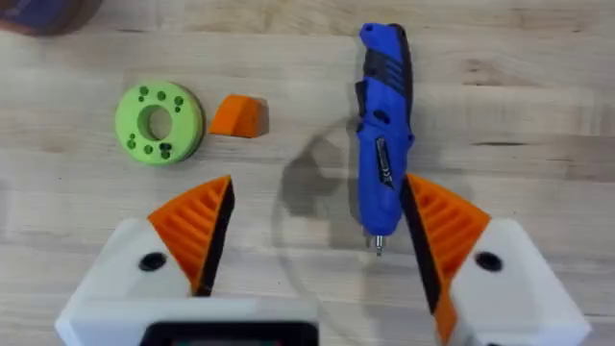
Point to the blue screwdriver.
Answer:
(384, 135)

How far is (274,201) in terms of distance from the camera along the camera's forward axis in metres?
0.38

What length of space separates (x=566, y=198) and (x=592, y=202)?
0.03m

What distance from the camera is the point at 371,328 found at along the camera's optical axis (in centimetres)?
38.4

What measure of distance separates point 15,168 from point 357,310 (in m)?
0.42

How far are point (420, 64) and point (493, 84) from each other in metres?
0.08

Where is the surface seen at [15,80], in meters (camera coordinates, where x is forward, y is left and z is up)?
(0.394, 0.332, 0.098)

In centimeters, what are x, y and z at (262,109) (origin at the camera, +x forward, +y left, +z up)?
(37.7, 5.2, 6.3)

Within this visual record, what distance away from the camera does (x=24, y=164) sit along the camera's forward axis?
1.313ft

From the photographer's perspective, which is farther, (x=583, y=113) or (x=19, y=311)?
(x=19, y=311)

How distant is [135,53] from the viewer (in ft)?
1.26

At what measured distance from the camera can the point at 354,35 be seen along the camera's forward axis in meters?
0.37

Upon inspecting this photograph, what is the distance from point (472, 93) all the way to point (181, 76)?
30.8cm

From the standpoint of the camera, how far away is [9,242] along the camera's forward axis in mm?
408

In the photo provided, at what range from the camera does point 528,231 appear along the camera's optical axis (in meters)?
0.36

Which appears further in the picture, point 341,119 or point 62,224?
point 62,224

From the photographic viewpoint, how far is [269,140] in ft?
1.24
